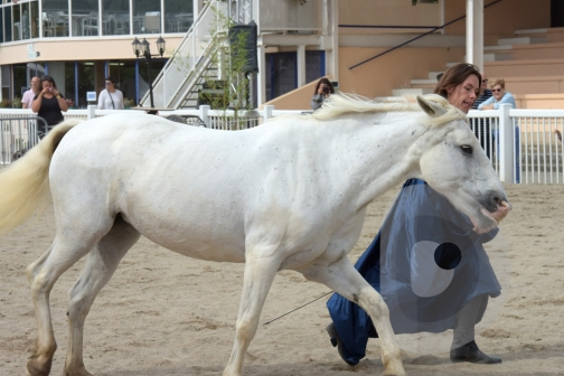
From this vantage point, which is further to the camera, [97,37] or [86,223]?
[97,37]

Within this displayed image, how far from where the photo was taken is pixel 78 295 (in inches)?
212

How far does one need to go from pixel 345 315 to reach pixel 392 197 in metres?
8.18

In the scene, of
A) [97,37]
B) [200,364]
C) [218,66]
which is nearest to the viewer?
[200,364]

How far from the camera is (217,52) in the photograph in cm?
2155

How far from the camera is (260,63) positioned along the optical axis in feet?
81.5

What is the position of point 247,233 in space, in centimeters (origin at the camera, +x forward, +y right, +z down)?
(485, -17, 23)

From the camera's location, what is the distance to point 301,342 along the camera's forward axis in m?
6.15

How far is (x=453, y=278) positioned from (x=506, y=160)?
9.72m

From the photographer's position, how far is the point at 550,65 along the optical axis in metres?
23.0

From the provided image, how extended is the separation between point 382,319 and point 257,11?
2018cm

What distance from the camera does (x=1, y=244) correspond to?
10277 mm

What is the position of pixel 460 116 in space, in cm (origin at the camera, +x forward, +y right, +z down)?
(488, 90, -36)

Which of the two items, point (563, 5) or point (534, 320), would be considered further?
point (563, 5)

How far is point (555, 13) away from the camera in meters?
28.3

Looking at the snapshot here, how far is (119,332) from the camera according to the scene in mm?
6461

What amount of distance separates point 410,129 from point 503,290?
4.40 ft

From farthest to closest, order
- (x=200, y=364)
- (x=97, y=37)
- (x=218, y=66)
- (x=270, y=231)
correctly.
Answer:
(x=97, y=37), (x=218, y=66), (x=200, y=364), (x=270, y=231)

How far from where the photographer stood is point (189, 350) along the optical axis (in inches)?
236

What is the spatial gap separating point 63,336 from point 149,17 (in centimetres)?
2515

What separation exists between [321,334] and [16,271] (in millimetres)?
3583

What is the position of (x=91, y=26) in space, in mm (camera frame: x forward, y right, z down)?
(31879, -6317, -5353)

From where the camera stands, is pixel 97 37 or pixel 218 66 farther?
pixel 97 37
